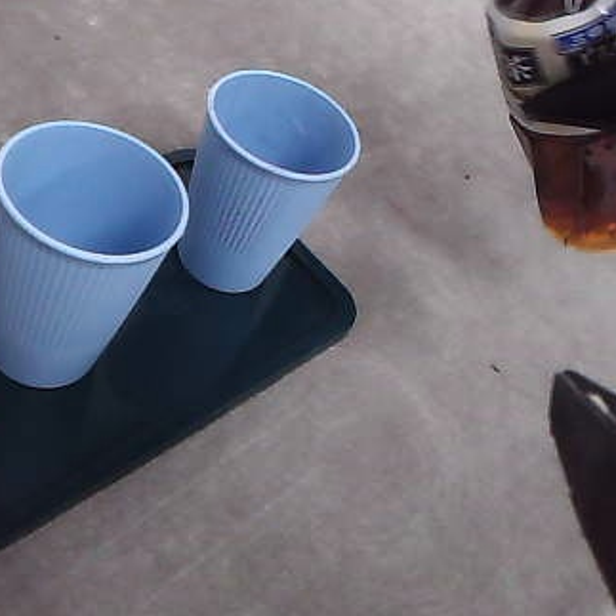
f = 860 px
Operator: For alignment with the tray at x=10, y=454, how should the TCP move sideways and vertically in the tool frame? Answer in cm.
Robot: 10.0 centimetres to the left and 17.2 centimetres down.
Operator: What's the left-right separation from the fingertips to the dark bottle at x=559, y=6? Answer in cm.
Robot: 15.1 centimetres to the right or so.
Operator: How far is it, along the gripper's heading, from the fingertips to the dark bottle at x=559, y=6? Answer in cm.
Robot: 30.6 centimetres more.
